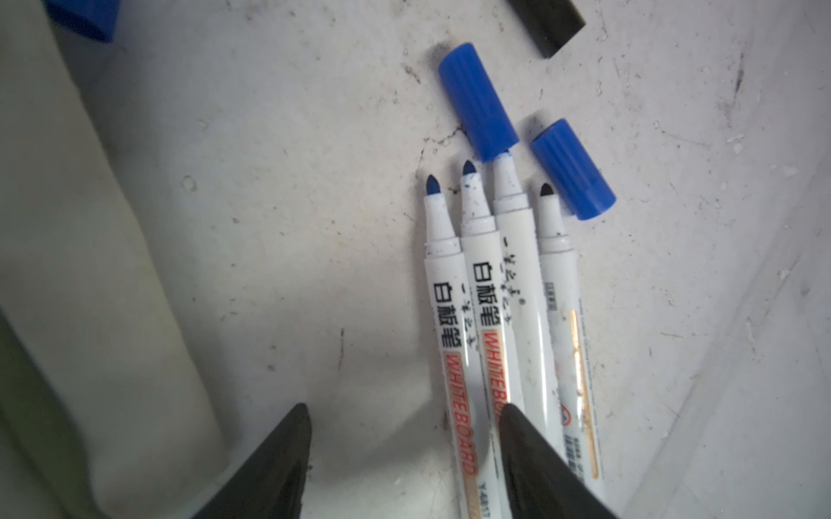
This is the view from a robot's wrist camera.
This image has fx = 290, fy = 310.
<question>Should a rope on the black cap at (x=546, y=22) be pulled leftwards to centre it in the frame?</question>
<answer>yes</answer>
<question>Is the gripper's right side, from the camera's view, the side facing the black cap at (x=546, y=22)?</question>
<answer>yes</answer>
<question>With pixel rows counted downward from the top edge, which has the smaller row number, the blue pen cap at (x=477, y=102) or the black cap at (x=546, y=22)?</question>
<answer>the black cap</answer>
